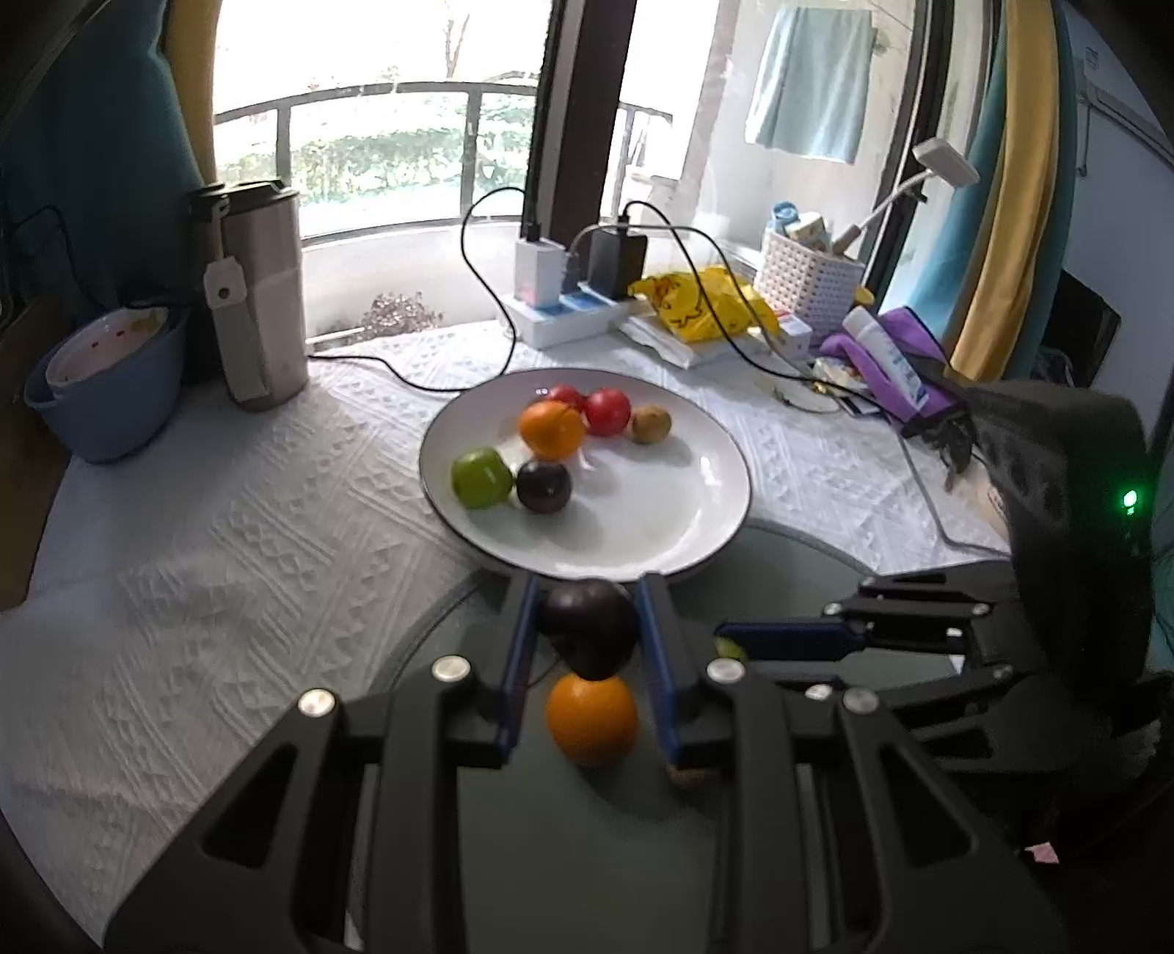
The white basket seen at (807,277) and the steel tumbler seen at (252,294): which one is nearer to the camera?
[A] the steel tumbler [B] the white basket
A
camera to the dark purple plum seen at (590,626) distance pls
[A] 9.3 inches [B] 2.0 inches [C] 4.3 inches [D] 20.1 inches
C
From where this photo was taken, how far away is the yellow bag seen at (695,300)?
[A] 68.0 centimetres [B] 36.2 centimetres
B
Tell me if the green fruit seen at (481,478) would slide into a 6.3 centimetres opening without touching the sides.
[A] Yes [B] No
A
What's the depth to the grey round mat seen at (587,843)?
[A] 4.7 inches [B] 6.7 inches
A
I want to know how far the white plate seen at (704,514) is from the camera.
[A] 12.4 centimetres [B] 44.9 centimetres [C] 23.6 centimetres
C
